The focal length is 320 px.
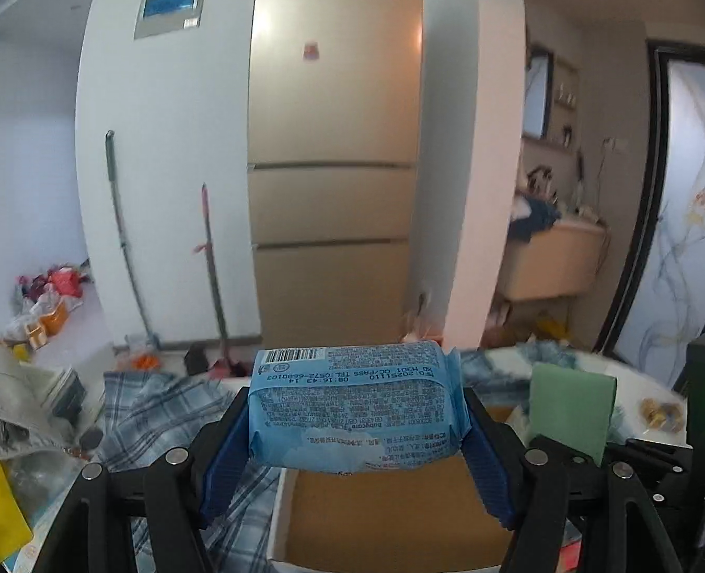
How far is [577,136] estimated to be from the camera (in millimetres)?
1557

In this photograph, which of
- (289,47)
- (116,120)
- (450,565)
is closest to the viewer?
(450,565)

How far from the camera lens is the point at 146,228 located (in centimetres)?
127.8

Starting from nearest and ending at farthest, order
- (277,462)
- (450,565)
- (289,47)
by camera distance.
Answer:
1. (277,462)
2. (450,565)
3. (289,47)

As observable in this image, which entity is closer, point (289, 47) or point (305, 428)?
point (305, 428)

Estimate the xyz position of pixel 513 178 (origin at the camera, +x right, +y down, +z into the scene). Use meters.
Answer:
(0.651, -0.449, 1.142)

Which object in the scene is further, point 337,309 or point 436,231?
point 436,231

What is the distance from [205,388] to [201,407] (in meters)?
0.028

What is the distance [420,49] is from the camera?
2.619 feet

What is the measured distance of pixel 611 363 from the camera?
1.468ft

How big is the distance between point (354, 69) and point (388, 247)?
591mm

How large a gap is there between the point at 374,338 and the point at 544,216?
0.904 meters

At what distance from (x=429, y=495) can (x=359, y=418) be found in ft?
0.793

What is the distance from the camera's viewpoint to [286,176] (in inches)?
35.14

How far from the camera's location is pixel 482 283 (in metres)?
1.327

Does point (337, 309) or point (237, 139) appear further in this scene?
point (237, 139)

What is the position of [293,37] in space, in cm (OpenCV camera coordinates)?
(-17.1, -71.9, 70.9)

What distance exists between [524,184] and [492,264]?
1.265ft

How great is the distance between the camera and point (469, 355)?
470 mm

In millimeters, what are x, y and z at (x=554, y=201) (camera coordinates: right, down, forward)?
(1277, -565, 1706)

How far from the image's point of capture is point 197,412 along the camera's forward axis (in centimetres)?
32.5

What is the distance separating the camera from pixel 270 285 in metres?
1.025

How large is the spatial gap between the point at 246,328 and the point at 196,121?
106.5cm
